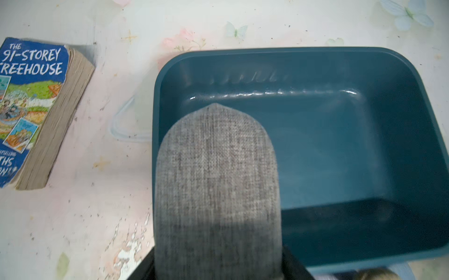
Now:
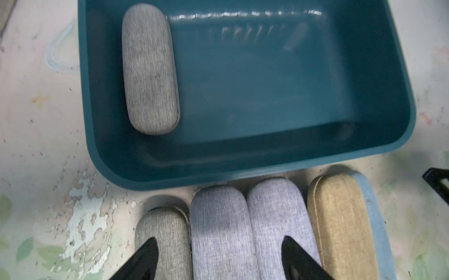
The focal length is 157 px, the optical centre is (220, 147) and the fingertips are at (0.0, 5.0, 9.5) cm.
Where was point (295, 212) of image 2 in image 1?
out of view
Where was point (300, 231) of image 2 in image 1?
out of view
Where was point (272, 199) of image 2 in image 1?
out of view
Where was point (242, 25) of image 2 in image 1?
[280, 101]
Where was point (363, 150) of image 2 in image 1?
[414, 254]
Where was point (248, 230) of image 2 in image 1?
out of view
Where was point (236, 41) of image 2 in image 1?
[275, 116]
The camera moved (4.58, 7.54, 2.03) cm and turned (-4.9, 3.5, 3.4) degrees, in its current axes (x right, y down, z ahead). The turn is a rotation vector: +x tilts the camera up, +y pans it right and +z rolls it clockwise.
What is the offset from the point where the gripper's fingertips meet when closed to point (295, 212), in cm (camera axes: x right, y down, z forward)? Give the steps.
Match in image 1: out of view, so can't triangulate
Depth ≈ 15.6 cm
Right of the camera ≈ 7.5 cm
Down from the camera ≈ 6.0 cm
Offset = (right, down, depth) - fingertips = (7.5, 6.0, 15.6) - (0.0, 5.0, 9.5) = (7.5, 1.0, 6.1) cm
Between the fingers? no
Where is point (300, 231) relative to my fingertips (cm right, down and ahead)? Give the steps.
Match in image 1: out of view, so can't triangulate
Depth ≈ 15.3 cm
Right of the camera ≈ 7.8 cm
Down from the camera ≈ 7.7 cm
Offset = (right, down, depth) - fingertips = (7.8, 7.7, 15.3) - (0.0, 5.0, 9.5) = (7.8, 2.7, 5.8) cm
Between the fingers? no
